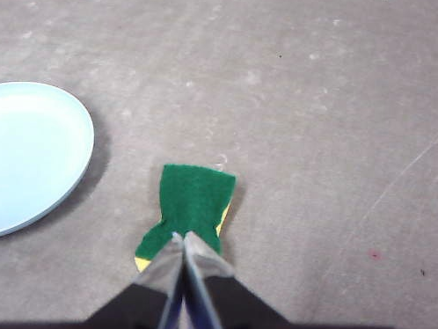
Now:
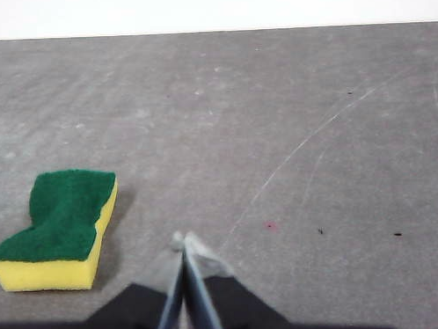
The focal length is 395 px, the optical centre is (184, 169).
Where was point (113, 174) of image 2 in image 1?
[233, 177]
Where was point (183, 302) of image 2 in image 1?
on the gripper
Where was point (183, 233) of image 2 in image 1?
[292, 245]
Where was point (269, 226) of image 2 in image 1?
[374, 255]
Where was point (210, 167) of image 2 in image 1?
[321, 169]
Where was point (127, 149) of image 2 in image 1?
[239, 128]
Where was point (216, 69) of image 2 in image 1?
[335, 23]
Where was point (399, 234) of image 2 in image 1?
out of view
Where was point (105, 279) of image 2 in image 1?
hidden
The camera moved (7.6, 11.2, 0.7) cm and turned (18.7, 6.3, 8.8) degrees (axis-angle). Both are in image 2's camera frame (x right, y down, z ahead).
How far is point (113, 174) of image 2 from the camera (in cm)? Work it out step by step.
Same point in image 1: (233, 177)
Lens distortion: small
Corrected for the turn = (233, 177) rotated by (-18.7, -6.3, -8.8) degrees = (202, 306)
Shift in y = 306 − 174 = 132 px
Pixels from centre = 306 − 169 = 137 px
Depth = (focal length × move down − pixels from centre × move ahead) / shift = (395 × 11.2 − 137 × 0.7) / 132 = (4424 − 95.9) / 132 = 4328.1 / 132 = 32.8 cm
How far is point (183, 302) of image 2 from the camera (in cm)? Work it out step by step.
Same point in image 1: it moves with the camera, so can't triangulate
Estimated depth ≈ 12.4 cm
